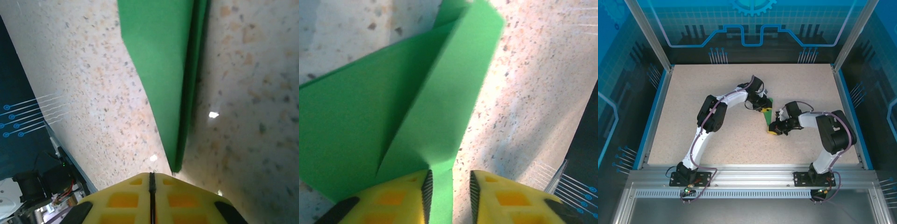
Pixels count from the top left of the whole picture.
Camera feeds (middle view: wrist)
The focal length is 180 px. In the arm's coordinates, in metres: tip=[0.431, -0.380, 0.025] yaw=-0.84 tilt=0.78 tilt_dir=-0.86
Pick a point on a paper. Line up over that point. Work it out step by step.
Paper: at (439, 107)
Spot straight below the gripper: (443, 172)
Offset right in the picture ≈ -0.002 m
Offset up in the picture ≈ 0.041 m
Picture right, in the arm's axes = (cos(yaw), sin(yaw)) = (cos(-0.84), sin(-0.84)) = (0.667, -0.745)
Picture up, in the arm's axes = (-sin(yaw), cos(yaw)) = (0.745, 0.667)
Move = offset right × picture right + offset up × picture up = -0.002 × (0.667, -0.745) + 0.041 × (0.745, 0.667) = (0.029, 0.029) m
New position = tip + move = (0.431, -0.380) + (0.029, 0.029) = (0.460, -0.351) m
Length of the move = √(0.029² + 0.029²) = 0.041 m
Already lined up (within 0.02 m)? 0.041 ≥ 0.02, so no
